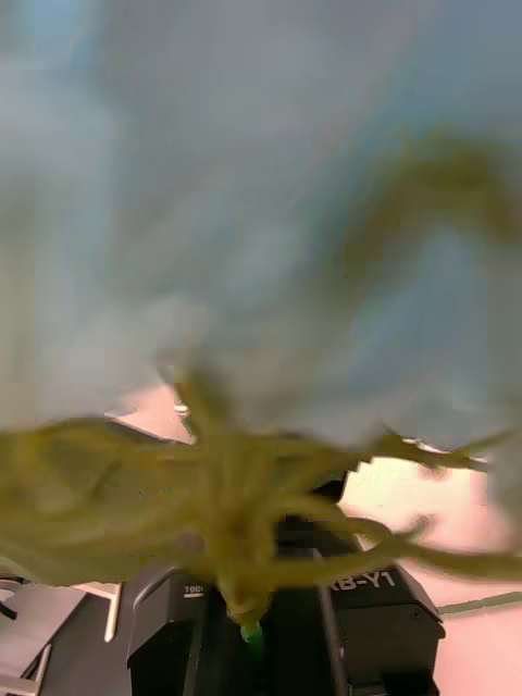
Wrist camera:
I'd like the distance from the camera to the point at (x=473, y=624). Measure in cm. 30.8
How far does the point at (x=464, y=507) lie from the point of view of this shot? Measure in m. 0.357
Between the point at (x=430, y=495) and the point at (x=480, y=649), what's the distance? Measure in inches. 4.8
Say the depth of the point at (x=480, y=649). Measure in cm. 29.7
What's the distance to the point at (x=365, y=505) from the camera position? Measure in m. 0.448
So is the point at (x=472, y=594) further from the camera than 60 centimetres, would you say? no
